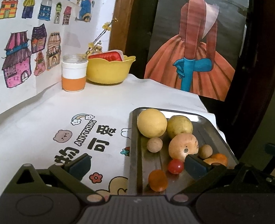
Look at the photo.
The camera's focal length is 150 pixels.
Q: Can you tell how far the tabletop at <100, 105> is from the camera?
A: About 37.3 cm from the camera.
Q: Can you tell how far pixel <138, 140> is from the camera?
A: About 26.0 cm from the camera.
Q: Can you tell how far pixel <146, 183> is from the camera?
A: About 18.5 cm from the camera.
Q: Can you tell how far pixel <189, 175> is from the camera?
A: About 20.6 cm from the camera.
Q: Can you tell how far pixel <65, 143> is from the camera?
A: About 22.4 cm from the camera.
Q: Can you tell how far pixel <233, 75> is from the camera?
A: About 82.1 cm from the camera.
